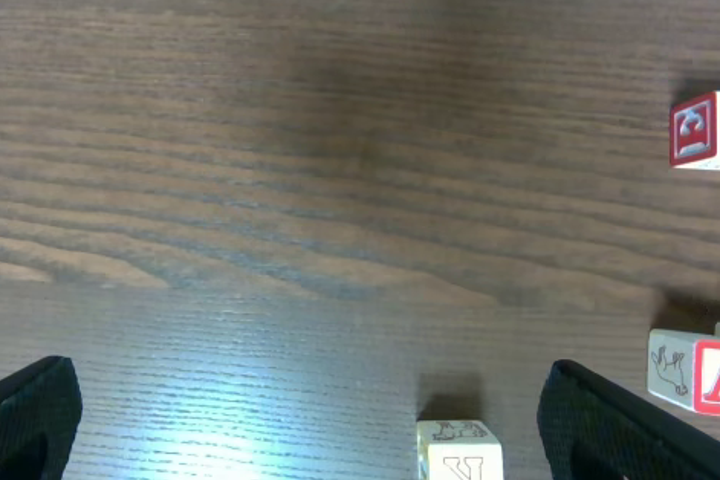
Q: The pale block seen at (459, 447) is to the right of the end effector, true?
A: Yes
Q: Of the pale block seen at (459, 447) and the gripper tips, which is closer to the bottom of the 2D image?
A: The pale block seen at (459, 447)
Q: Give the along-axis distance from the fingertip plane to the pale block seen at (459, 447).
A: Around 6.9 centimeters
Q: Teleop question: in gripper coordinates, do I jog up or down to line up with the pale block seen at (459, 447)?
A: Down
